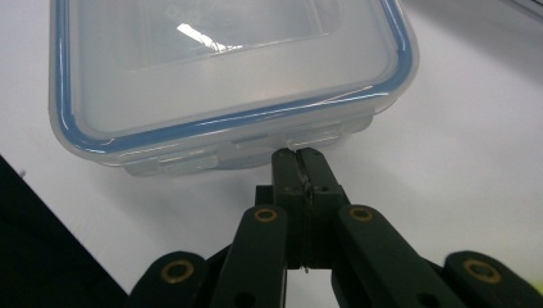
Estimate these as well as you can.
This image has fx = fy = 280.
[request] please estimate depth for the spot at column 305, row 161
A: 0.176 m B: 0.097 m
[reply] B
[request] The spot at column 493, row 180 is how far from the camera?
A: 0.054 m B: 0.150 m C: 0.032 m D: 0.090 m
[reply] B
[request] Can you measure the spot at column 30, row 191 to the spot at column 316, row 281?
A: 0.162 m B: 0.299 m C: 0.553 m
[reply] A
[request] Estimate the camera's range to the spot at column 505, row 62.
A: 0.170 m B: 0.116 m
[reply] A
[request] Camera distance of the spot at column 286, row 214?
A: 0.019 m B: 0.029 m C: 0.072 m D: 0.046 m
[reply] C
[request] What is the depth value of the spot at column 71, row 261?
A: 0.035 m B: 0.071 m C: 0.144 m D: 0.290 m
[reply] C
